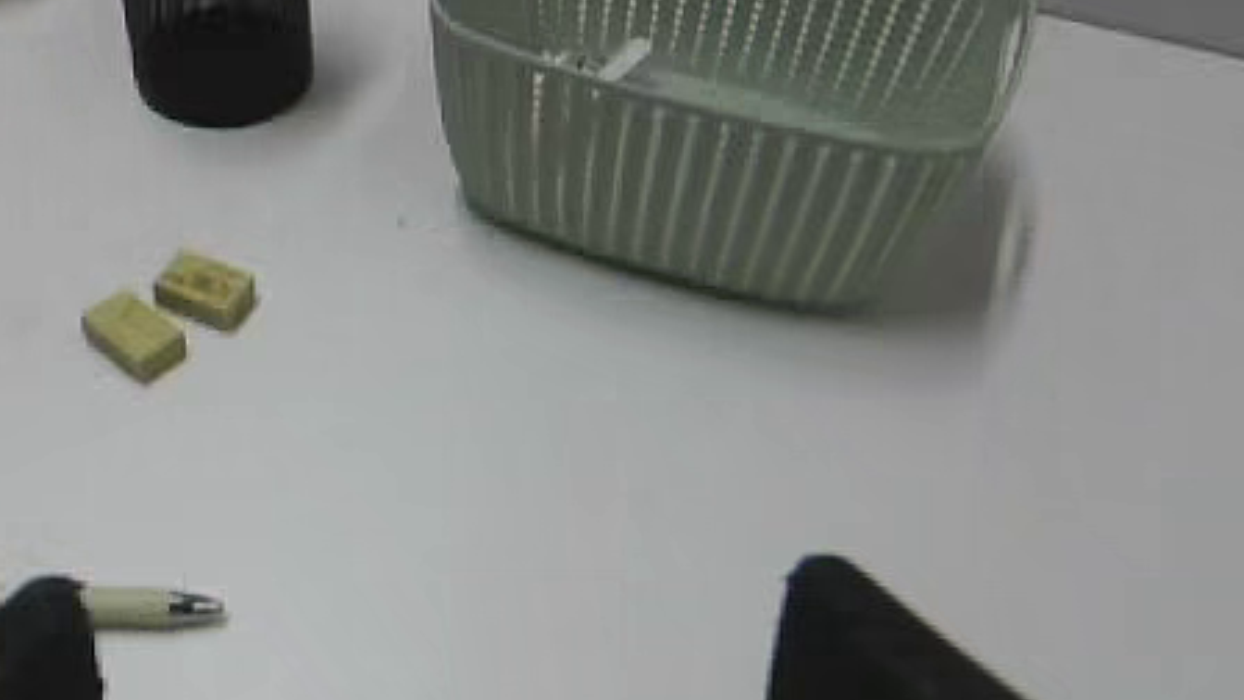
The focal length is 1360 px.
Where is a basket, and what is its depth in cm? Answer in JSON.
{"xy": [828, 45], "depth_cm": 58.0}
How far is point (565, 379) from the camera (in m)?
0.494
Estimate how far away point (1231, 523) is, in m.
0.461
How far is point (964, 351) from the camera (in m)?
0.509
